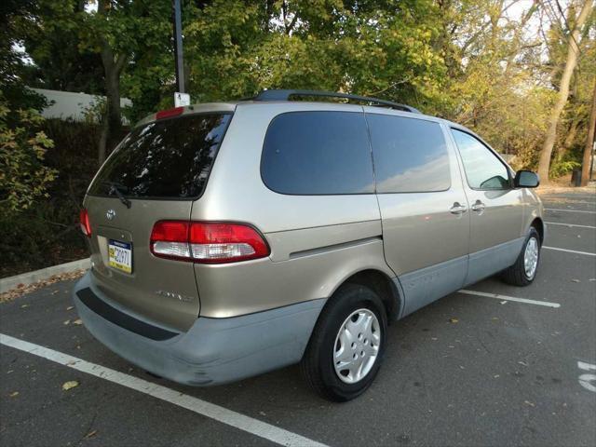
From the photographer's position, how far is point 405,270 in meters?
2.93

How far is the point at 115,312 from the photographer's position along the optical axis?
2496 mm

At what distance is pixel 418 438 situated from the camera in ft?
7.59

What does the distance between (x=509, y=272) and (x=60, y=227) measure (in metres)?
6.44

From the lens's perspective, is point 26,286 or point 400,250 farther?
point 26,286

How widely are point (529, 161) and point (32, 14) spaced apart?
23248 mm

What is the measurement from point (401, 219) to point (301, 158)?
2.93 feet

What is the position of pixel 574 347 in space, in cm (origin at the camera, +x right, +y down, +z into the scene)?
(217, 98, 333)

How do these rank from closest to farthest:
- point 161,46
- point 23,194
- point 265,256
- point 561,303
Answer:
point 265,256, point 561,303, point 23,194, point 161,46

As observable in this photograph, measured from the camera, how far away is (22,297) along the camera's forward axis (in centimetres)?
472

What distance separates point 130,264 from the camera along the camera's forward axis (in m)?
2.34

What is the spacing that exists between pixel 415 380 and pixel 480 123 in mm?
13930

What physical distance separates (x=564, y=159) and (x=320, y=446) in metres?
27.7

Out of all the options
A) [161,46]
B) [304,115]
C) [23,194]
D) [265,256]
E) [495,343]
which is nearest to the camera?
[265,256]

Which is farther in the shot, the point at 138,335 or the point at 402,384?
the point at 402,384

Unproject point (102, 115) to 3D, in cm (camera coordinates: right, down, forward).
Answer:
(-409, -225, 889)

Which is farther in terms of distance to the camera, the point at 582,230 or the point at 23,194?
the point at 582,230

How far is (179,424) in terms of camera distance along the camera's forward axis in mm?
2438

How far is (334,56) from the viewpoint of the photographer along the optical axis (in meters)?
7.72

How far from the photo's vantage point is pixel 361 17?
8383 millimetres

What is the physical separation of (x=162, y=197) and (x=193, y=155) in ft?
0.88

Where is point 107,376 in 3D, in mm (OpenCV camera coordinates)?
(-1329, 1069, 2961)

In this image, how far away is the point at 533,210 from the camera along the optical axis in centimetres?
464
